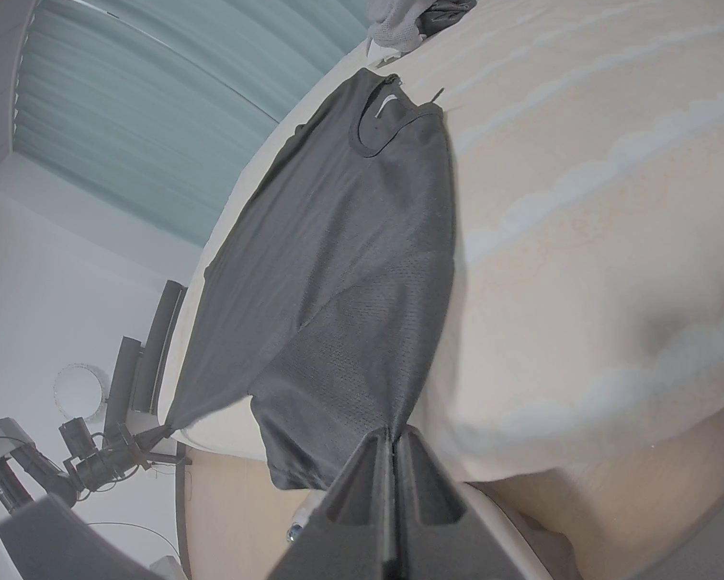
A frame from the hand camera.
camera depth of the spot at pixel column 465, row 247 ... 10.5 cm
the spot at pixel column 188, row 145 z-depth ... 146.5 cm
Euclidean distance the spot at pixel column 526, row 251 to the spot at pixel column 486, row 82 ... 15.6 cm
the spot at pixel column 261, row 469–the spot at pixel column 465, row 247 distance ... 118.4 cm
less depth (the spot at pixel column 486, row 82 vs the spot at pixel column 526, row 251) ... The spot at pixel column 526, row 251
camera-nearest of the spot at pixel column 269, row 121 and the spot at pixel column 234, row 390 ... The spot at pixel column 234, row 390
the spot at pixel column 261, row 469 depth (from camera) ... 86.6 cm
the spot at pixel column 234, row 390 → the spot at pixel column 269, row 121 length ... 176.4 cm
